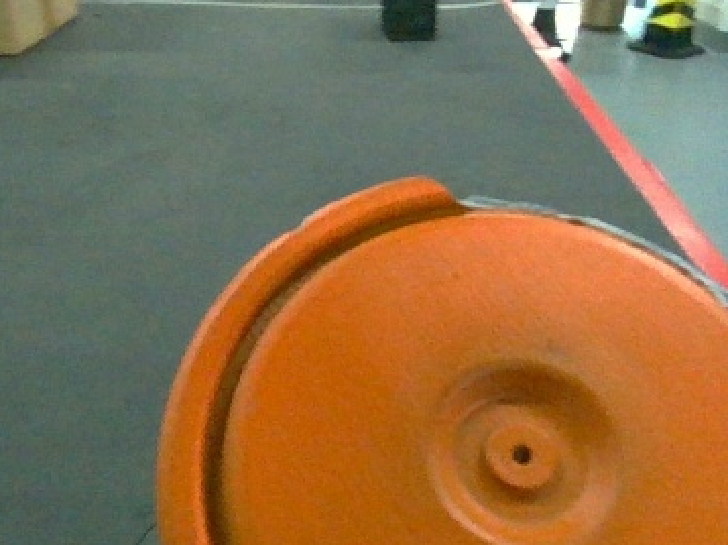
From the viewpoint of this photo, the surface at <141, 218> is 73.3 cm away.
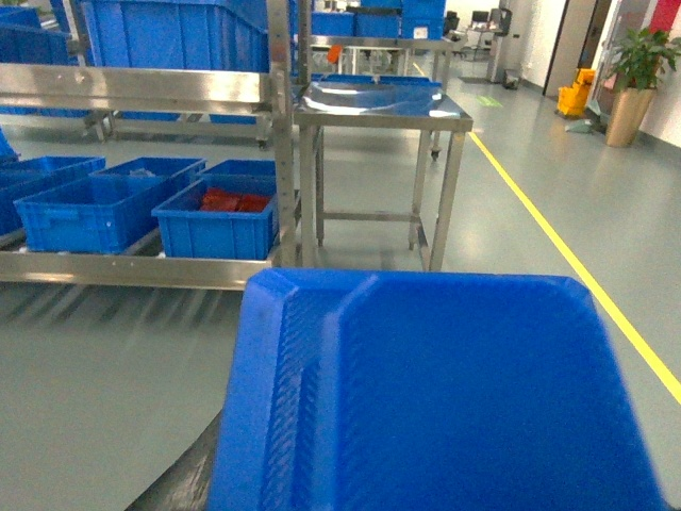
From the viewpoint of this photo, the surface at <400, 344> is 7.1 cm away.
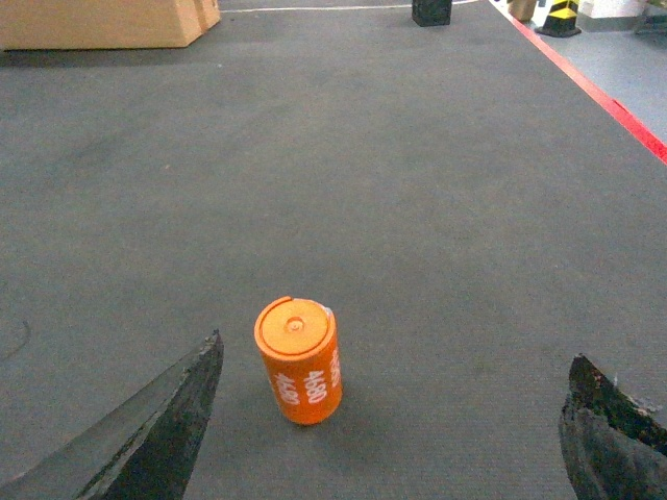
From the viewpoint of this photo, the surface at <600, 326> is 32.4 cm away.
